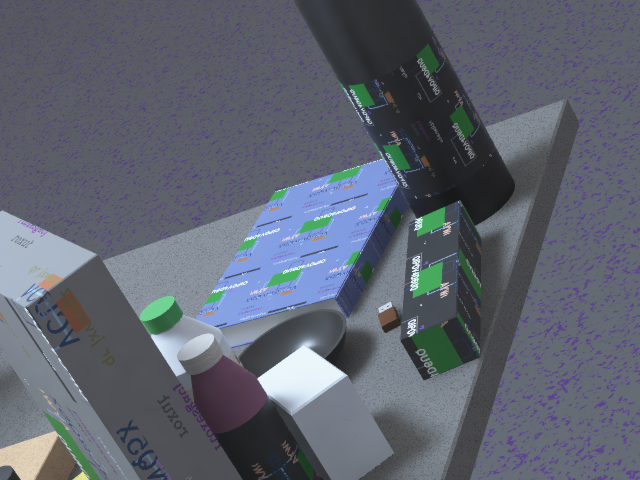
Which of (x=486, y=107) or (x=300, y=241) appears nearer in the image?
(x=300, y=241)

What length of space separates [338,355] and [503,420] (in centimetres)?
144.3

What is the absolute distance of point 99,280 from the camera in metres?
1.350

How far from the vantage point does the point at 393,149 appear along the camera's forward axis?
1.791 metres

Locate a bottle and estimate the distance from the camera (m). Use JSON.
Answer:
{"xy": [242, 415], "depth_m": 1.518}

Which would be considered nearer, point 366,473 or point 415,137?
point 366,473

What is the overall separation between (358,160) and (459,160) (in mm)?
2412

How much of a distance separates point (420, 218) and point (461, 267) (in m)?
0.110

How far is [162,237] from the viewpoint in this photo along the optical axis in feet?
14.341

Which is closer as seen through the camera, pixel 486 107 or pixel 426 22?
pixel 426 22

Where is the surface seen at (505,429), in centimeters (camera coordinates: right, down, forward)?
(26.4, 26.9, 308.9)

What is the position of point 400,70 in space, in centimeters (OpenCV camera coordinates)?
(6.5, -13.7, 175.2)

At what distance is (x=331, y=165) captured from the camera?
424.7cm

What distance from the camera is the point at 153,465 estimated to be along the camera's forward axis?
1.388 meters

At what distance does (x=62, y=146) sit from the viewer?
519.1 cm

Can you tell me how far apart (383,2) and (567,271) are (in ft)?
5.616

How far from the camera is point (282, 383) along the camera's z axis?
1.568 metres

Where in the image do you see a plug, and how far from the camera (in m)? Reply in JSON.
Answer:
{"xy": [388, 317], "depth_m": 1.732}

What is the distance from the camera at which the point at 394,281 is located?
1.799 m
